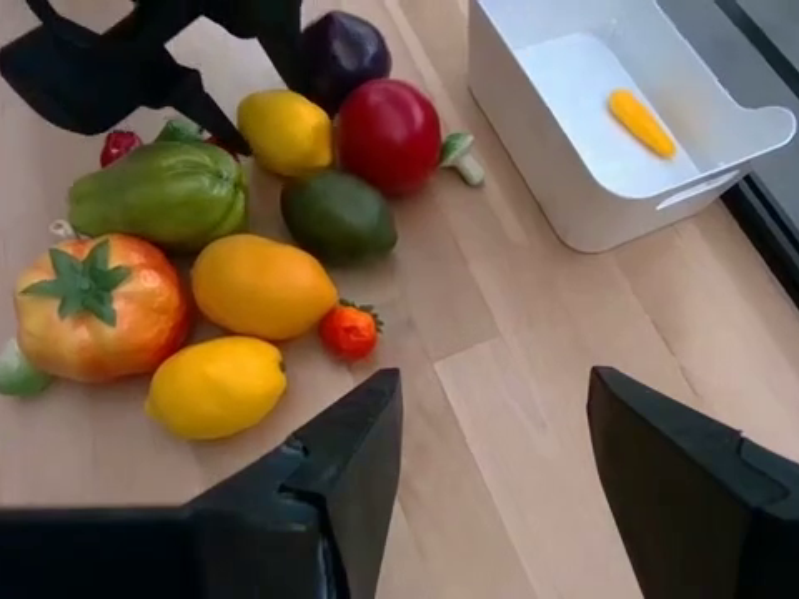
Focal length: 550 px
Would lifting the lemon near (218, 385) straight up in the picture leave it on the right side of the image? no
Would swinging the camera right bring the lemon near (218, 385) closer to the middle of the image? no
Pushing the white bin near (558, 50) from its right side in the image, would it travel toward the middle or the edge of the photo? the middle
